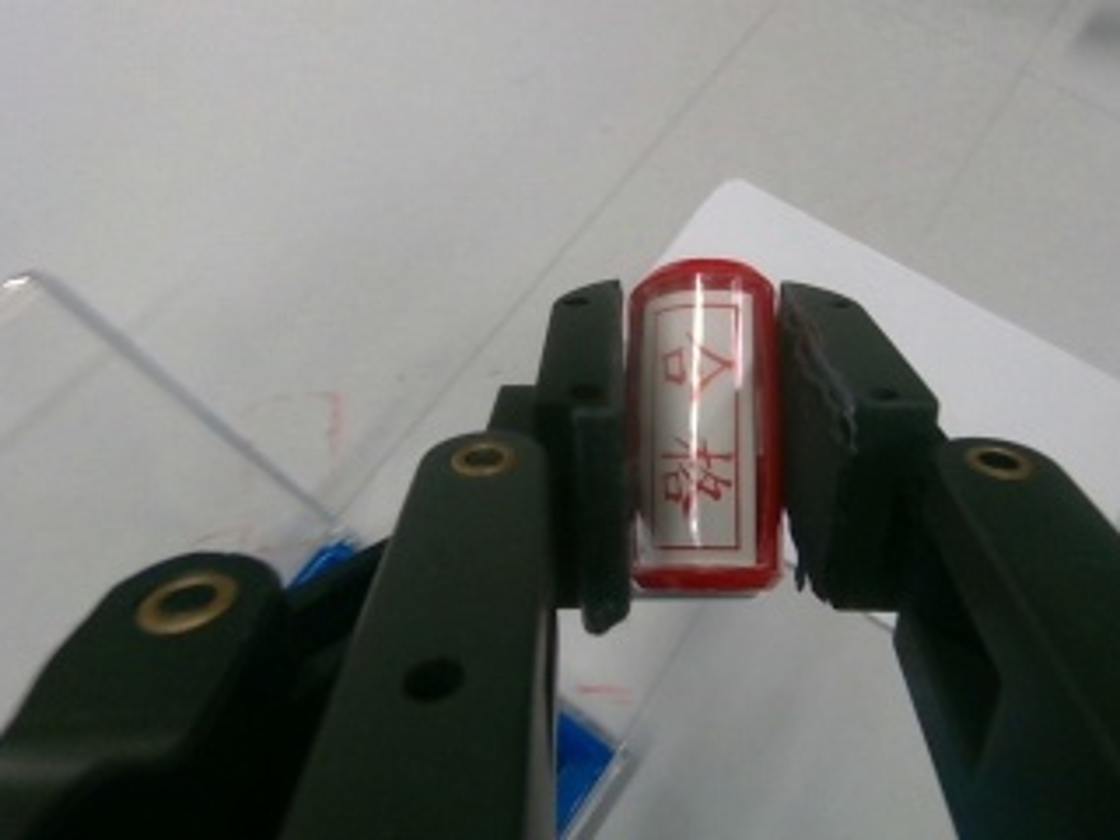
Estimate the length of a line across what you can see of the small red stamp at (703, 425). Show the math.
True span ≈ 4.7 cm
Endpoints: (703, 260), (703, 593)
Span in pixels = 593 − 260 = 333 px
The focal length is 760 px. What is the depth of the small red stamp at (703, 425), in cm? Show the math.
Distance from the camera = focal length × true span / span in pixels = 760 × 4.7 / 333 = 10.7 cm
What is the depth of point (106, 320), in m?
0.216
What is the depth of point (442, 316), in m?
0.222
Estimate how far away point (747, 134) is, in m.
0.256
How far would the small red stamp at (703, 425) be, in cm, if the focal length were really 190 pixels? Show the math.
Distance from the camera = focal length × true span / span in pixels = 190 × 4.7 / 333 = 2.7 cm
